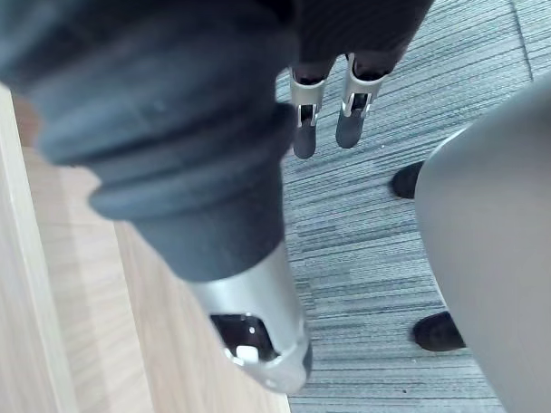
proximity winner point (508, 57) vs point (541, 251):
point (541, 251)
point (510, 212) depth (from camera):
116 mm
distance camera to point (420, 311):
559 mm
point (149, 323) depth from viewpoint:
683 mm
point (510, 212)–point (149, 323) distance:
765 mm
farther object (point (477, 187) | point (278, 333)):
point (477, 187)
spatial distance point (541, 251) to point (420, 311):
526 mm
